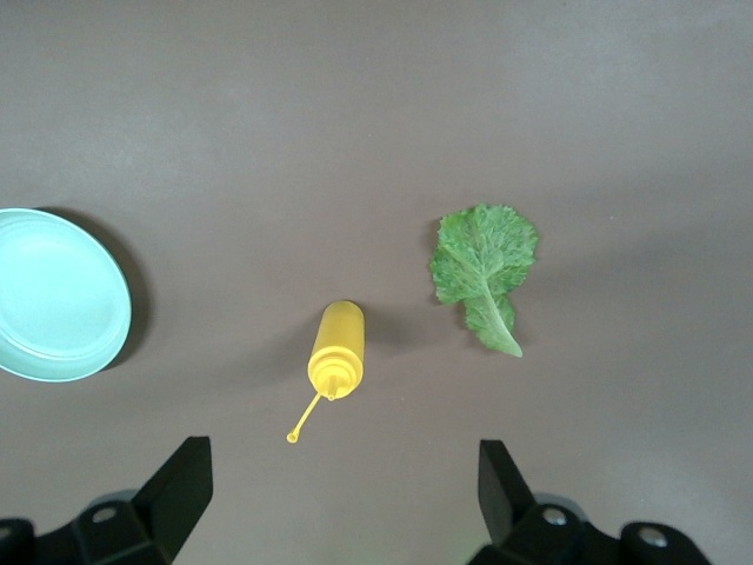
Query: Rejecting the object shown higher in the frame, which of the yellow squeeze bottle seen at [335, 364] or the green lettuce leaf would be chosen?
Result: the yellow squeeze bottle
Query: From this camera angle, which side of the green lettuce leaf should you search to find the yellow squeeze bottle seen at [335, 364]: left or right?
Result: left
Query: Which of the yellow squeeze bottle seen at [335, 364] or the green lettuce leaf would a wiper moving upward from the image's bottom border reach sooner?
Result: the yellow squeeze bottle
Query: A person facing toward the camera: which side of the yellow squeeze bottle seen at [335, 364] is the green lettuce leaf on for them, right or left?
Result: left
